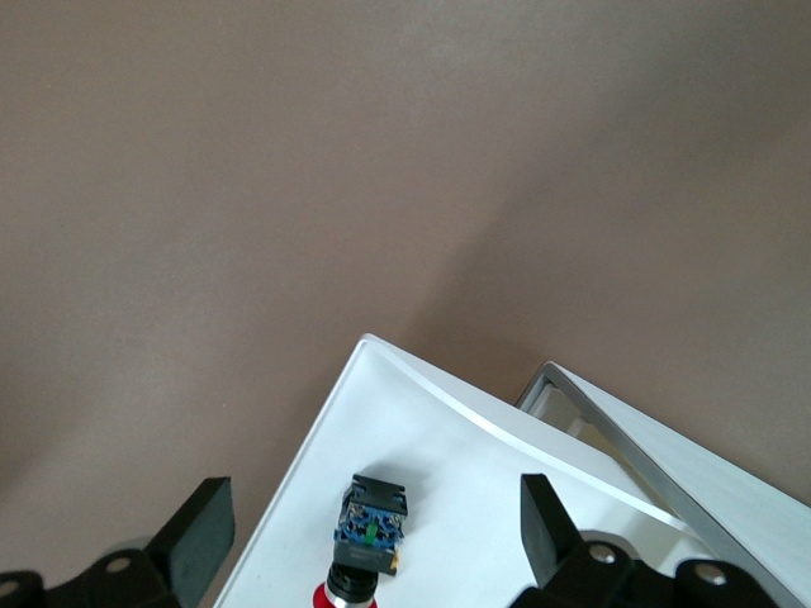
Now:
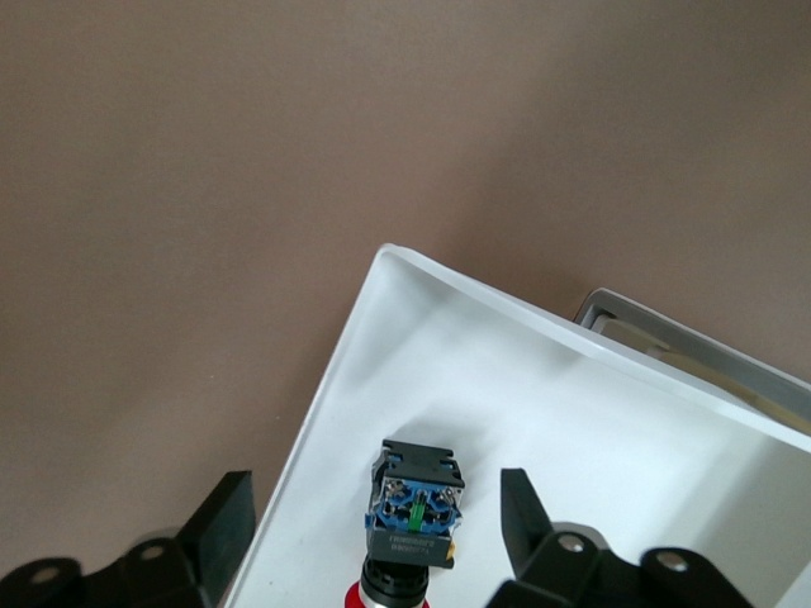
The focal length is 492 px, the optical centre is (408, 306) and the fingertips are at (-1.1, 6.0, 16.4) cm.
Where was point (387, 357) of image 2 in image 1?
[361, 415]
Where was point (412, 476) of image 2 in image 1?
[370, 503]
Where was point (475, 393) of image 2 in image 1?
[425, 446]
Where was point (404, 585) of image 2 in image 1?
[358, 585]
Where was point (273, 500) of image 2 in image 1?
[267, 513]
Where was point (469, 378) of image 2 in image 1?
[421, 435]
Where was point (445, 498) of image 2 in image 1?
[393, 522]
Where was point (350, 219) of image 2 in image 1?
[349, 290]
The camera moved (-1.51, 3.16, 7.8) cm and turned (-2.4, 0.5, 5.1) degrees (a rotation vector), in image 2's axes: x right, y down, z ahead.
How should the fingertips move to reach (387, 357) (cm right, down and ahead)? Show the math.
Same point in image 1: (361, 415)
Lens distortion: small
Corrected for the turn = (361, 415) rotated by (2.4, -0.5, -5.1) degrees = (366, 398)
Parallax in y = 398 - 357 = 41 px
Pixels from centre = 398 - 306 = 92 px
Depth = (focal length * move down - pixels from centre * move ahead) / parallax = (492 * 3.16 - 92 * 7.8) / 41 = (1554.72 - 717.6) / 41 = 837.12 / 41 = 20.4 cm
Right of the camera = (x - centre x) * depth / focal length = (387 - 408) * 20.4 / 492 = -0.9 cm
Down from the camera = (y - centre y) * depth / focal length = (357 - 306) * 20.4 / 492 = 2.1 cm
Offset = (right, down, depth) - fingertips = (-0.9, 2.1, 20.4) - (-1.1, 6.0, 16.4) = (0.2, -3.9, 4.0) cm
Between the fingers? no
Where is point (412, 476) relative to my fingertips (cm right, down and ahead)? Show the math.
Same point in image 1: (370, 503)
Lens distortion: small
Corrected for the turn = (370, 503) rotated by (2.4, -0.5, -5.1) degrees = (383, 482)
Parallax in x = 383 - 412 = -29 px
Pixels from centre = 383 - 408 = -25 px
Depth = (focal length * move right - pixels from centre * move ahead) / parallax = (492 * (-1.51) - (-25) * 7.8) / (-29) = (-742.92 - (-195)) / (-29) = -547.92 / (-29) = 18.9 cm
Right of the camera = (x - centre x) * depth / focal length = (412 - 408) * 18.9 / 492 = 0.2 cm
Down from the camera = (y - centre y) * depth / focal length = (476 - 306) * 18.9 / 492 = 6.5 cm
Offset = (right, down, depth) - fingertips = (0.2, 6.5, 18.9) - (-1.1, 6.0, 16.4) = (1.3, 0.5, 2.5) cm
Between the fingers? no
